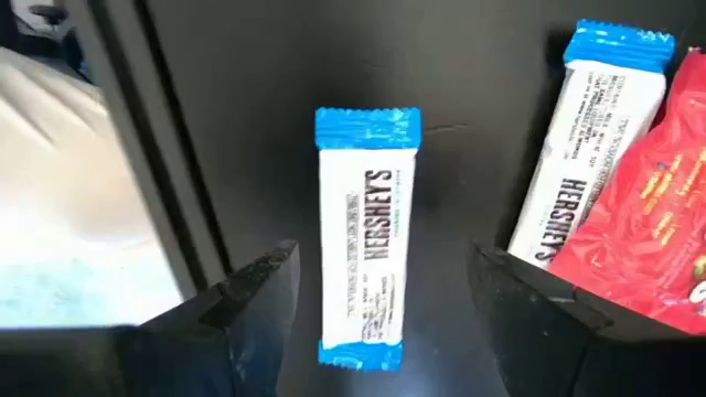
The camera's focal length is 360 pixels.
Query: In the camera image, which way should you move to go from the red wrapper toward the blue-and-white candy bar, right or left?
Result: left
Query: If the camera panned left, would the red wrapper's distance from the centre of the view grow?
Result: yes
